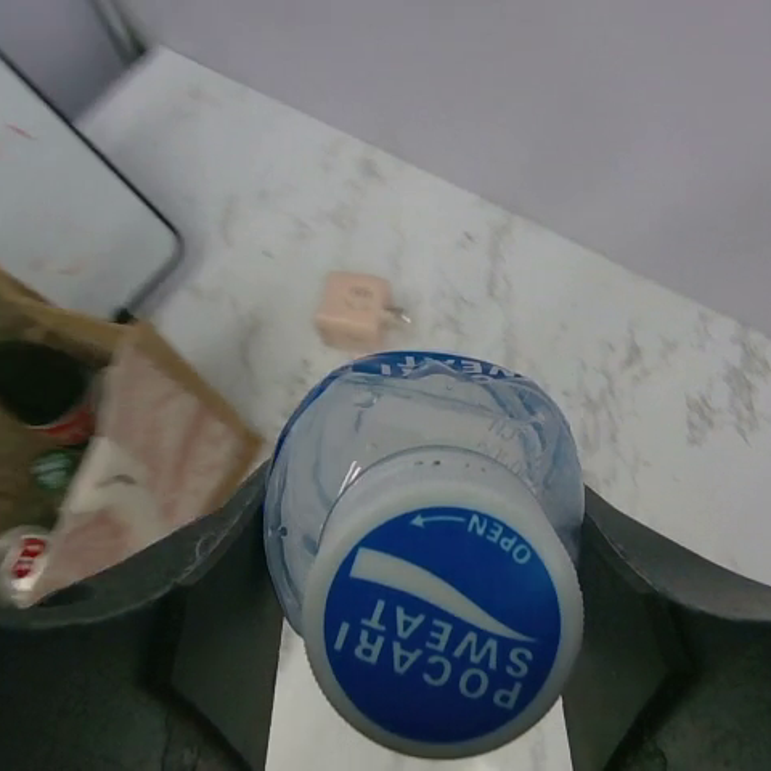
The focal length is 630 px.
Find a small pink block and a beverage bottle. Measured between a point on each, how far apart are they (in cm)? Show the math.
Small pink block: at (350, 305), depth ≈ 54.8 cm
Beverage bottle: at (429, 545), depth ≈ 8.0 cm
Gap across the image ≈ 11.2 cm
Depth gap = 54.8 - 8.0 = 46.8 cm
Total distance = sqrt(gap across the image^2 + depth gap^2) = sqrt(11.2^2 + 46.8^2) = 48.1 cm
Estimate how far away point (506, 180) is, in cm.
61.3
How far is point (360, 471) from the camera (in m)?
0.097
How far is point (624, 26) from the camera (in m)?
0.412
